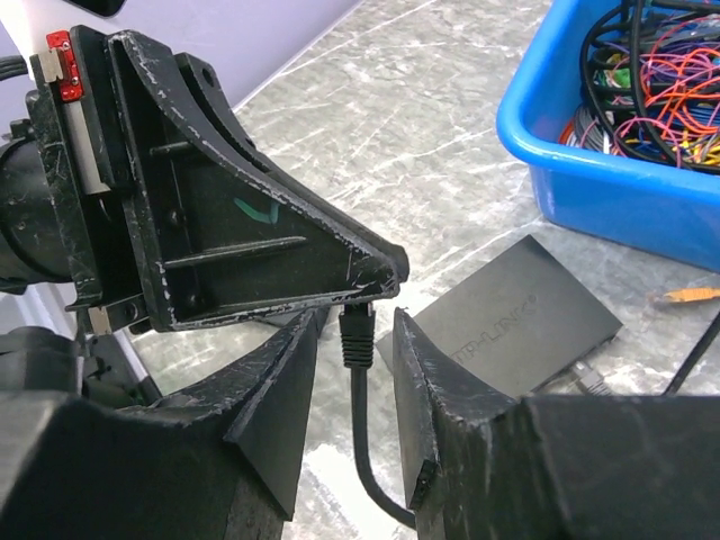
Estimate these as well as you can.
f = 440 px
Question: How far apart, point to point, are the black plug @ [354, 334] and the black switch @ [520, 309]?
Answer: ~21.7 centimeters.

Question: What's the as-the-crow-flies distance from the spot at pixel [550, 24] to the spot at pixel [390, 477]?
Answer: ~36.0 centimeters.

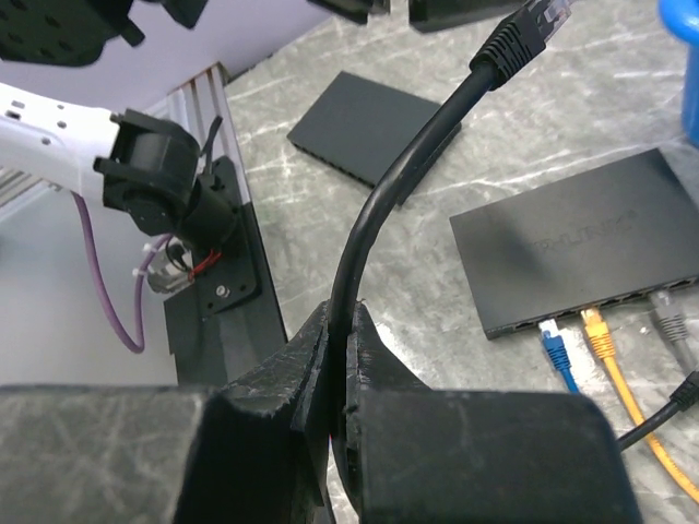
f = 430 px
Question: How far apart, point to point, are the spot at pixel [131, 294] and the plug @ [535, 20]?
Answer: ~49.8 centimeters.

Question: What's the as-the-crow-flies distance from the spot at pixel [291, 333] to the network switch @ [590, 257]?
Answer: ~25.2 centimeters.

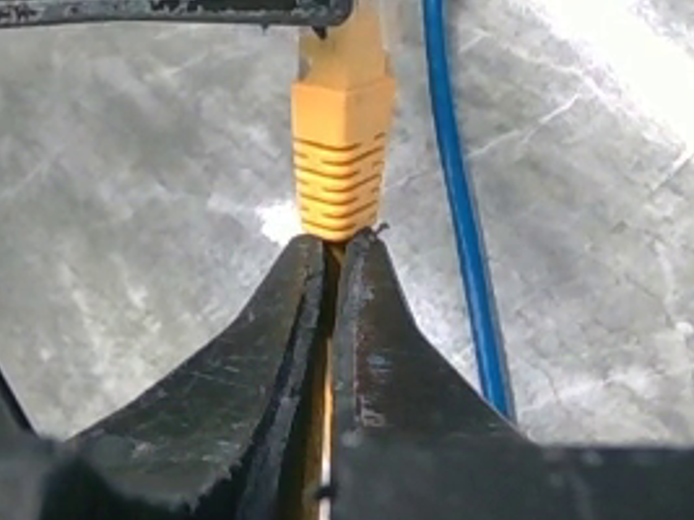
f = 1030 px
Question: How far apart, point to point, are the spot at pixel [495, 401] and the yellow network plug @ [347, 100]?
Answer: ~16.0 centimeters.

Question: What's the as-the-crow-flies distance from the spot at pixel [505, 365] to the spot at pixel [664, 435]?
Answer: ~4.4 centimeters.

